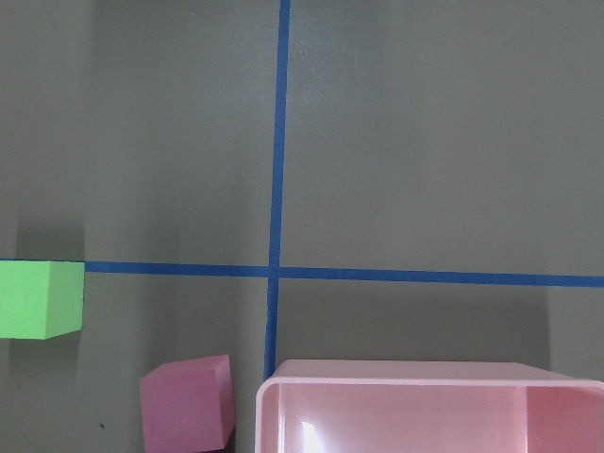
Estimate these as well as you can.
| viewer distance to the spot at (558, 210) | 0.413 m. |
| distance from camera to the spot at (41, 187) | 0.411 m. |
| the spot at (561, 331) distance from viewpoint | 0.403 m. |
